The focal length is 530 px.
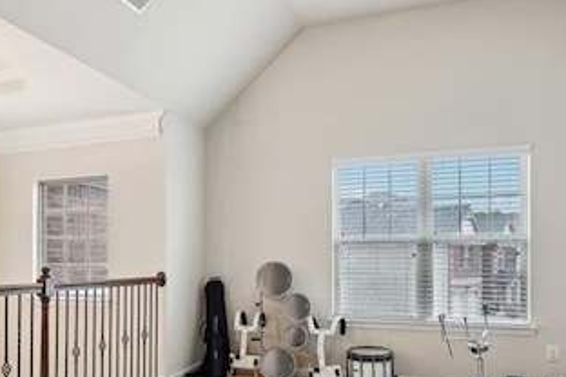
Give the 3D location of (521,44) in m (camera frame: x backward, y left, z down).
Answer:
(-4.80, -1.87, -1.11)

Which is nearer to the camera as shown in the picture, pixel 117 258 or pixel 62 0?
pixel 62 0

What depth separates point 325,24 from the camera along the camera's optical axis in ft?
17.1

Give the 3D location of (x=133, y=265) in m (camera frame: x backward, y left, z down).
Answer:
(-4.57, 1.36, 0.70)

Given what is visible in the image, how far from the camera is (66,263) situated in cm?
498

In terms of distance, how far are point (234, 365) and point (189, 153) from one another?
2.04 m

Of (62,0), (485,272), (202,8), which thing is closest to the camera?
(62,0)

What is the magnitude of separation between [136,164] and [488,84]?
3.04 meters

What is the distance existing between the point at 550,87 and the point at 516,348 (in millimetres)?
2097

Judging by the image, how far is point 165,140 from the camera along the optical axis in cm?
464

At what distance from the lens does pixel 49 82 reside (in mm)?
3871

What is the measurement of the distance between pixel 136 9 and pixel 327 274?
9.00ft

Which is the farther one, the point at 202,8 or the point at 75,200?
the point at 75,200

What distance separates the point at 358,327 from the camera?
188 inches

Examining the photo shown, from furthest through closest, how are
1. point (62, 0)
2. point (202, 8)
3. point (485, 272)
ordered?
1. point (485, 272)
2. point (202, 8)
3. point (62, 0)

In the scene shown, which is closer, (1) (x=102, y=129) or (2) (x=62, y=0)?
(2) (x=62, y=0)

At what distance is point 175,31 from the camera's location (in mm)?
3917

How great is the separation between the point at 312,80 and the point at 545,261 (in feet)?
8.20

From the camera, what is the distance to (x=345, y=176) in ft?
16.5

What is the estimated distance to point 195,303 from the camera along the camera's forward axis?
4.89 metres

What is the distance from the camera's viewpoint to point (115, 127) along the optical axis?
15.6 ft

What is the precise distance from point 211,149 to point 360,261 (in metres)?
1.82

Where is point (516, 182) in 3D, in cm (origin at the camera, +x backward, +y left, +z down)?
(-468, -186, -1)
